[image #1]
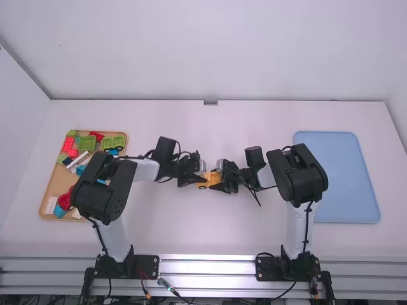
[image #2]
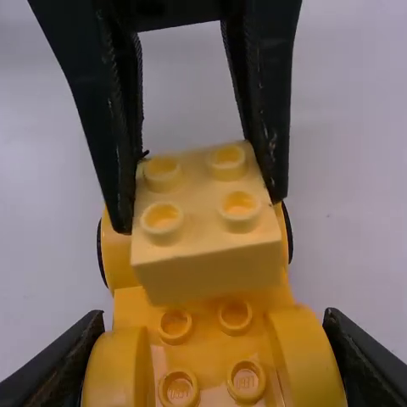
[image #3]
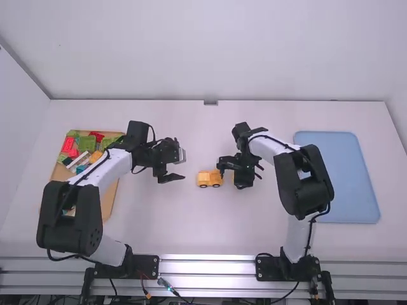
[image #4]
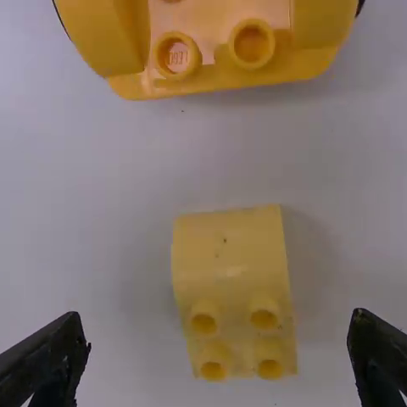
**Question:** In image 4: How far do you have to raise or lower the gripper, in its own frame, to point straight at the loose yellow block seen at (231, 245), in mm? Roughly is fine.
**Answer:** The loose yellow block seen at (231, 245) is 28 mm up.

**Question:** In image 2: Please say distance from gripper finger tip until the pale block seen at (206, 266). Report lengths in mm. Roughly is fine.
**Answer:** 30 mm, roughly.

